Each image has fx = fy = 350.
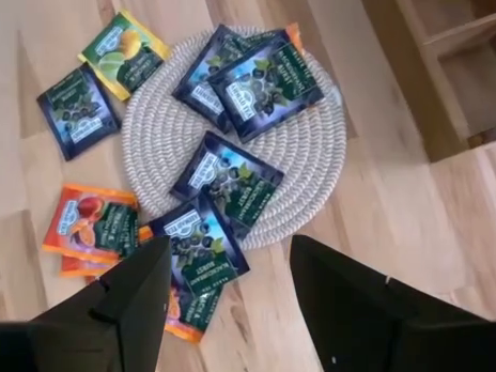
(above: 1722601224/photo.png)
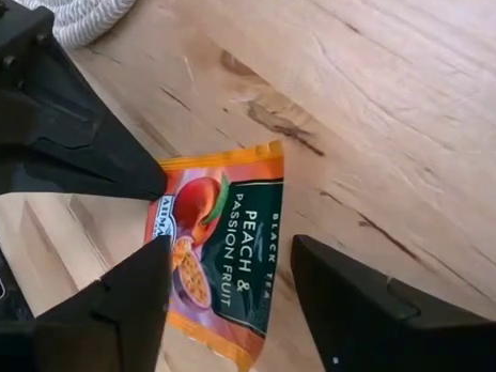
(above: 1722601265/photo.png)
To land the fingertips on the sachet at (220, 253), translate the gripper 0.004 metres to the left, 0.007 metres down and 0.009 metres forward.
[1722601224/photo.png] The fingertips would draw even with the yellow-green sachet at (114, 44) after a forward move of 0.263 metres.
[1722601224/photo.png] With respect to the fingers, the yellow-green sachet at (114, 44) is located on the left.
